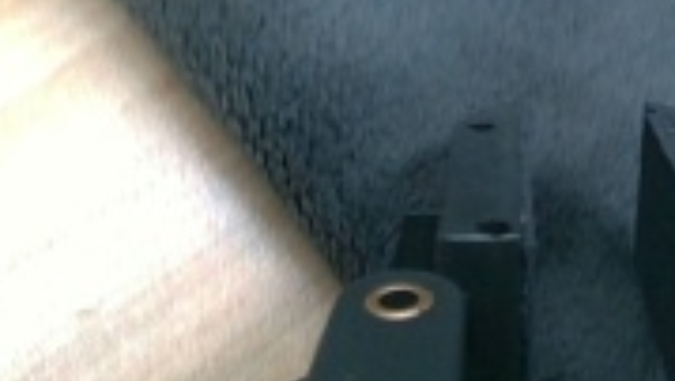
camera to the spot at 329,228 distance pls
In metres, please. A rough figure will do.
0.10 metres

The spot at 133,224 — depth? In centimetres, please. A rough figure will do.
11 centimetres

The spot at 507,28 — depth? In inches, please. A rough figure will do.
4 inches

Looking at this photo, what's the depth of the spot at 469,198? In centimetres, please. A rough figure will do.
8 centimetres

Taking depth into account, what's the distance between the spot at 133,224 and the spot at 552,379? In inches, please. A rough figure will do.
2 inches

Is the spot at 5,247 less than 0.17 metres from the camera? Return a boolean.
True

